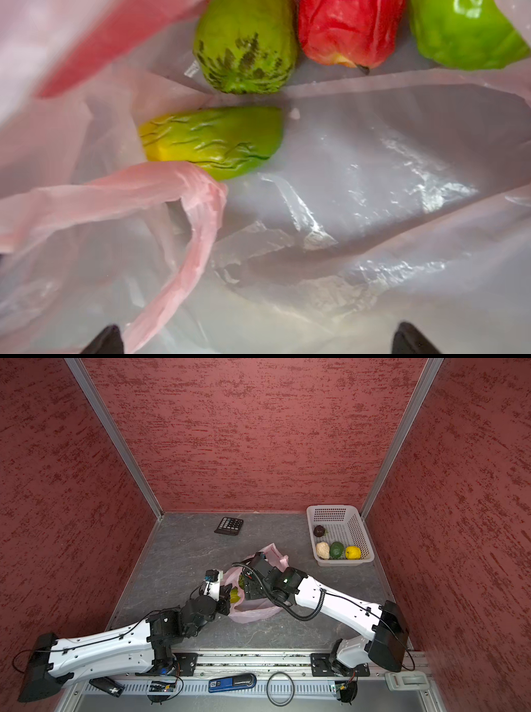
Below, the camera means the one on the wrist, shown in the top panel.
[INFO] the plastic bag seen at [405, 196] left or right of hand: right
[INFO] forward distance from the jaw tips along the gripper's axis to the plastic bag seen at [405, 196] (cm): 13
